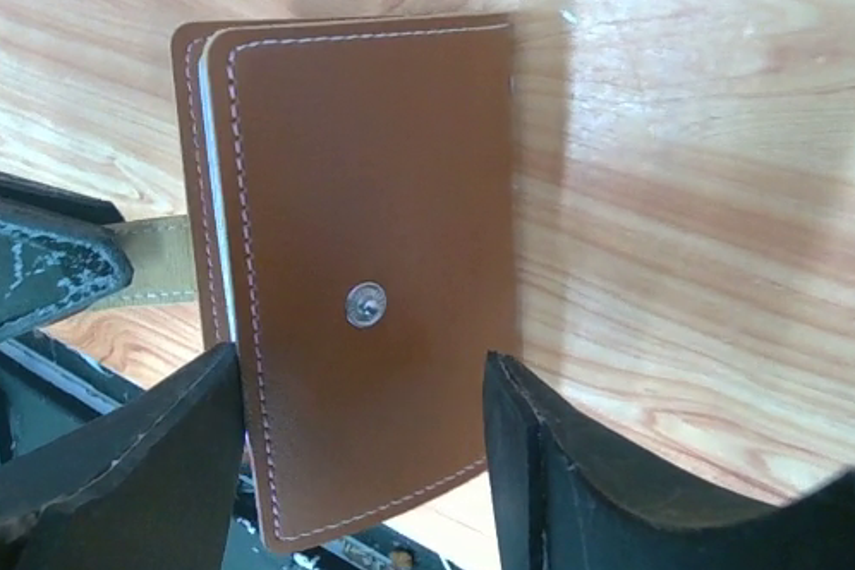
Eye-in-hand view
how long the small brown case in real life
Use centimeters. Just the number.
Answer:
10.4
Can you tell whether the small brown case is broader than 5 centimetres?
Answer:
Yep.
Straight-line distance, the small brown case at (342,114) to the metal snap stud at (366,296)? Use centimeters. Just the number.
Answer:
3.7
